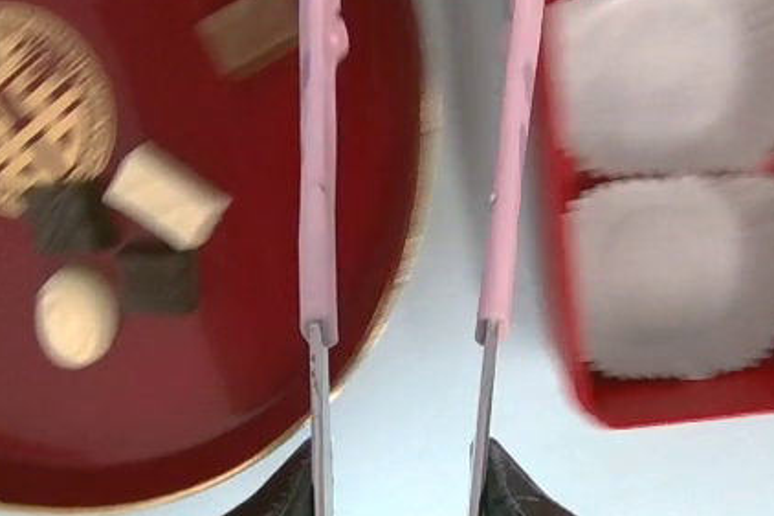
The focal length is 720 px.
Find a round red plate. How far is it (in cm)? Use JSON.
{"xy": [221, 375], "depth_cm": 28.5}
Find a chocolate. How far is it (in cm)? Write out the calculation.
Pixel: (165, 195)
Edges: (120, 167), (213, 229)
Span in pixels = √((213 − 120)² + (229 − 167)²) = 112 px
True span ≈ 3.7 cm
Distance = focal length × true span ÷ span in pixels = 720 × 3.7 ÷ 112 = 23.8 cm
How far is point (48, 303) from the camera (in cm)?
26.5
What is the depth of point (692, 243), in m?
0.24
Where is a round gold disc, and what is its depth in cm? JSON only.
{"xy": [15, 96], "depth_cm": 25.4}
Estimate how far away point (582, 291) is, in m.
0.25
